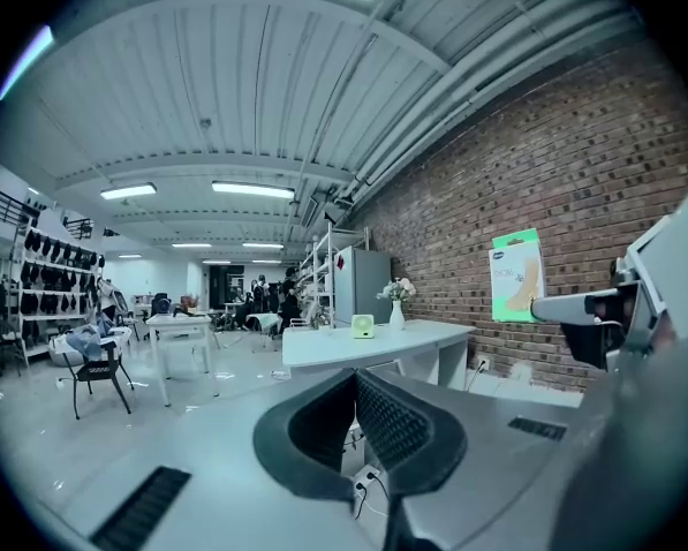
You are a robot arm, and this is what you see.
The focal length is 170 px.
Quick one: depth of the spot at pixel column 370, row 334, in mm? about 955 millimetres
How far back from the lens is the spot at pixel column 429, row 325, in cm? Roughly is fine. about 121 centimetres
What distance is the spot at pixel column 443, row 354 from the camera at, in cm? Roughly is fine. about 117 centimetres
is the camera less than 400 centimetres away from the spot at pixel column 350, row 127 yes
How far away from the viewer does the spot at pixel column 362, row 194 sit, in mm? about 2393 millimetres
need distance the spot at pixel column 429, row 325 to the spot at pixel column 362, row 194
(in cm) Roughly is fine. about 200 centimetres
